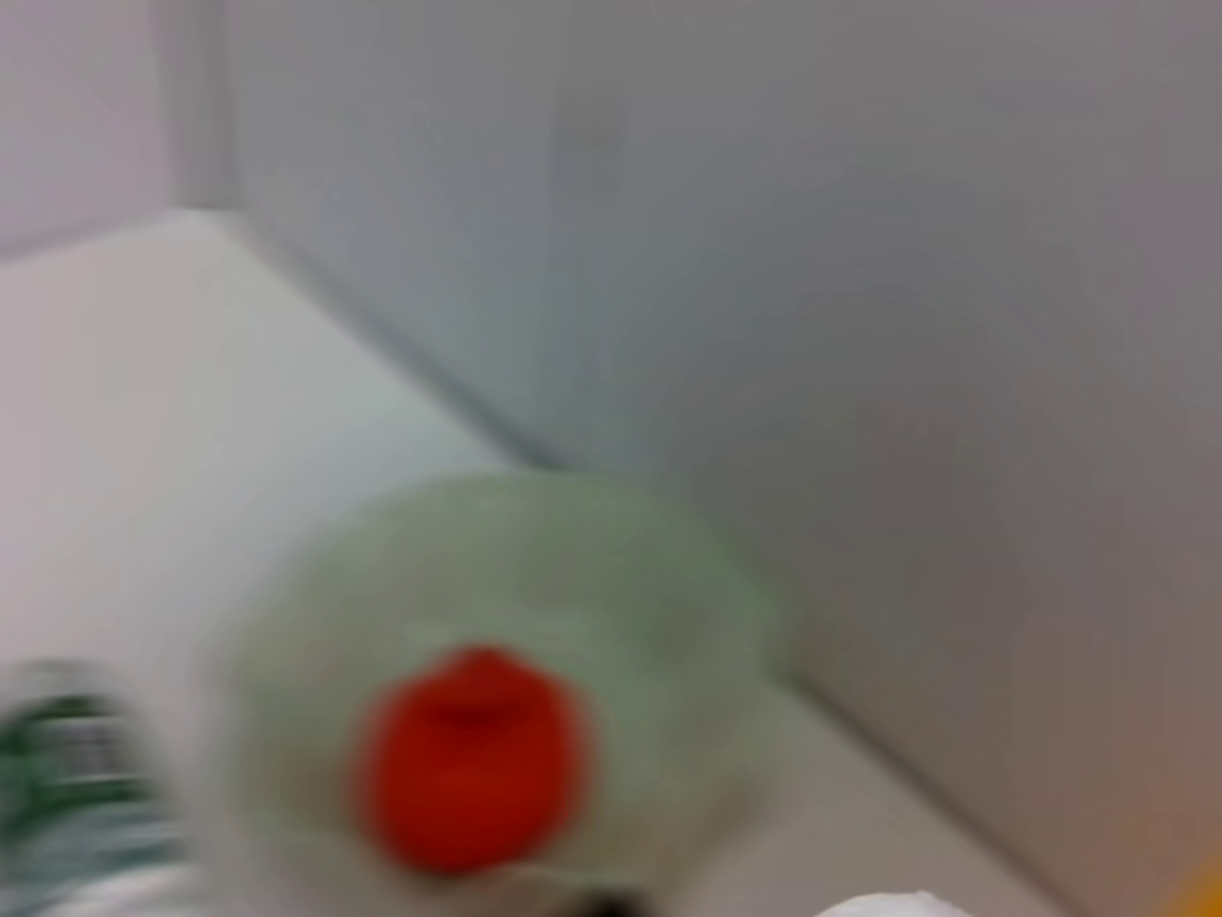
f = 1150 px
Q: Is the plate nearer to the camera than the orange, or the other way round?
A: The orange
Q: distance between the plate at (x=631, y=575) and the orange at (x=472, y=755)? (in m)
A: 0.112 m
Q: Quick check: width of the orange? (in m)
A: 0.086 m
